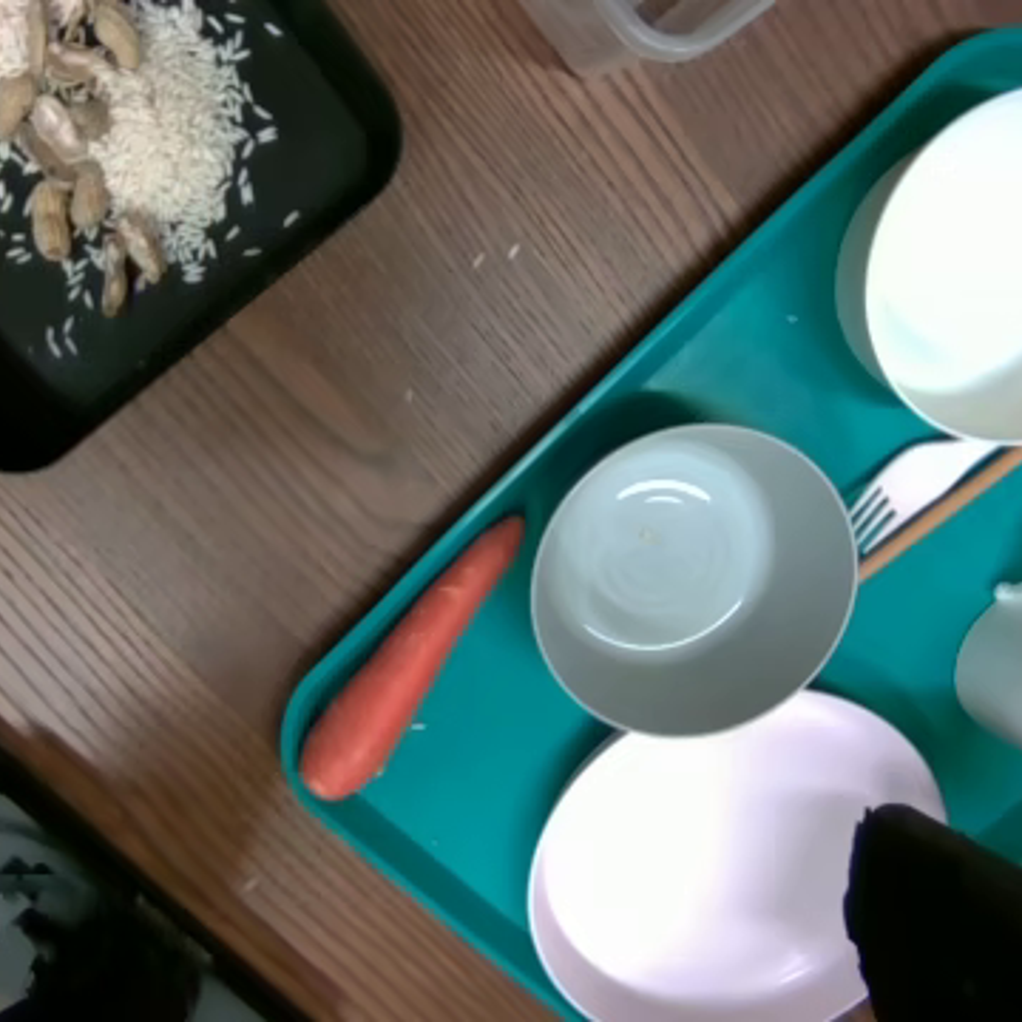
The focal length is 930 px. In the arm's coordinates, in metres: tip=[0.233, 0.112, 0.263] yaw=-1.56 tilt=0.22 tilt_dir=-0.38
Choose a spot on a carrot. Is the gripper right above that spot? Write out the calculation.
Carrot: at (359, 728)
Going straight down, the gripper lands at: (353, 425)
Error right in the picture ≈ 0.000 m
Error up in the picture ≈ -0.114 m
Picture right, in the arm's axes = (cos(yaw), sin(yaw)) = (cos(-1.56), sin(-1.56)) = (0.011, -1.000)
Picture up, in the arm's axes = (-sin(yaw), cos(yaw)) = (1.000, 0.011)
Move = error right × picture right + error up × picture up = 0.000 × (0.011, -1.000) + (-0.114) × (1.000, 0.011) = (-0.114, -0.001) m
New position = tip + move = (0.233, 0.112) + (-0.114, -0.001) = (0.119, 0.111) m
Distance to move = √((-0.114)² + (-0.001)²) = 0.114 m
Lined up (within 0.02 m)? 0.114 ≥ 0.02, so no
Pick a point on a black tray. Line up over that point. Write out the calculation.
Black tray: at (9, 398)
Going straight down, the gripper lands at: (353, 425)
Error right in the picture ≈ -0.129 m
Error up in the picture ≈ 0.011 m
Picture right, in the arm's axes = (cos(yaw), sin(yaw)) = (cos(-1.56), sin(-1.56)) = (0.011, -1.000)
Picture up, in the arm's axes = (-sin(yaw), cos(yaw)) = (1.000, 0.011)
Move = error right × picture right + error up × picture up = -0.129 × (0.011, -1.000) + 0.011 × (1.000, 0.011) = (0.010, 0.129) m
New position = tip + move = (0.233, 0.112) + (0.010, 0.129) = (0.243, 0.241) m
Distance to move = √(0.010² + 0.129²) = 0.129 m
Lined up to begin with (within 0.02 m)? 0.129 ≥ 0.02, so no
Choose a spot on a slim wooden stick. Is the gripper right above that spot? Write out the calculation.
Slim wooden stick: at (1000, 466)
Going straight down, the gripper lands at: (353, 425)
Error right in the picture ≈ 0.262 m
Error up in the picture ≈ -0.016 m
Picture right, in the arm's axes = (cos(yaw), sin(yaw)) = (cos(-1.56), sin(-1.56)) = (0.011, -1.000)
Picture up, in the arm's axes = (-sin(yaw), cos(yaw)) = (1.000, 0.011)
Move = error right × picture right + error up × picture up = 0.262 × (0.011, -1.000) + (-0.016) × (1.000, 0.011) = (-0.013, -0.262) m
New position = tip + move = (0.233, 0.112) + (-0.013, -0.262) = (0.220, -0.150) m
Distance to move = √((-0.013)² + (-0.262)²) = 0.262 m
Lined up (within 0.02 m)? 0.262 ≥ 0.02, so no
